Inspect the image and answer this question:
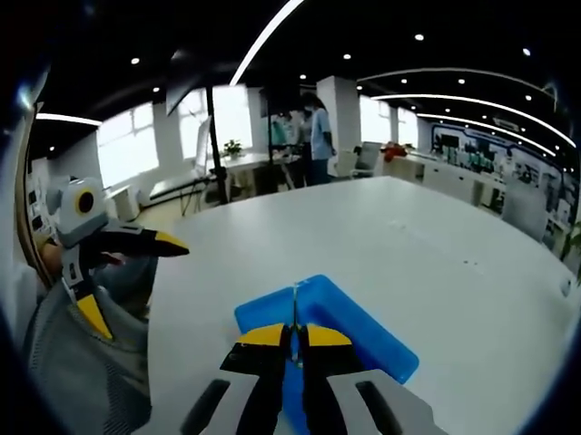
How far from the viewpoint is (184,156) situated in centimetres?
343.9

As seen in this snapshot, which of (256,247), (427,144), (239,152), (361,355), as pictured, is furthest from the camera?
(427,144)

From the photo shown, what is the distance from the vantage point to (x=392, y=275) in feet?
0.990

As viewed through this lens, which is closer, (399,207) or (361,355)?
(361,355)

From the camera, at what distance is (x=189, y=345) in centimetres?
19.7

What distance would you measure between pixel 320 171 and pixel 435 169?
153.9 cm

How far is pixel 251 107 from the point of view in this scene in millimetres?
3550

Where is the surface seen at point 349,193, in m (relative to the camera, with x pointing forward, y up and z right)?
(0.728, 0.150, 0.225)

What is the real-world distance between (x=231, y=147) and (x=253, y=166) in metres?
1.116

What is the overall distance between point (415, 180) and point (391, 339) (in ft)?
10.754

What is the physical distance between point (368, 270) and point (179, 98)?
3.135ft

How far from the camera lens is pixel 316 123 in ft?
5.928

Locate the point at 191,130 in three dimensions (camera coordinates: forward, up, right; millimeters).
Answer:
(3283, 2151, -2179)

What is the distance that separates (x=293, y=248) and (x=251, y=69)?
13.754 ft

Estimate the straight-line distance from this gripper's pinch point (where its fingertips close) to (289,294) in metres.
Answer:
0.103

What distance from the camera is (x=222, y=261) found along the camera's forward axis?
14.69 inches

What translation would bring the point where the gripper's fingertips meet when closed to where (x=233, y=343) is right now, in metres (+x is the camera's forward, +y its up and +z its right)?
(0.083, -0.082, -0.080)

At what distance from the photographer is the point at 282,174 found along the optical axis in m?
2.366

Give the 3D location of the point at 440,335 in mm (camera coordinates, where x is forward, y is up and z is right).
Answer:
(177, -144, 204)

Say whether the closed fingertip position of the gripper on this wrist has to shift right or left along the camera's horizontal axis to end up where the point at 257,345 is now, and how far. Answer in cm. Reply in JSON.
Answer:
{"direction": "left", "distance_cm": 2.0}

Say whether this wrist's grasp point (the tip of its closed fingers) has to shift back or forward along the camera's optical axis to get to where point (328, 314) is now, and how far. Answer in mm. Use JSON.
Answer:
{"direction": "forward", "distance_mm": 110}

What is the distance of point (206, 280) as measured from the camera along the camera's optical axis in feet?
1.048

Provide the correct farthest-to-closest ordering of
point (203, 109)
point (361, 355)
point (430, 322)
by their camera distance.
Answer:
1. point (203, 109)
2. point (430, 322)
3. point (361, 355)

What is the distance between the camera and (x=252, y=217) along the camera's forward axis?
566 millimetres

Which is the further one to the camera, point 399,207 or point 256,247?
point 399,207

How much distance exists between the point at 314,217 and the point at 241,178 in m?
2.606

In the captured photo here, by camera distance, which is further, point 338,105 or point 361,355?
point 338,105
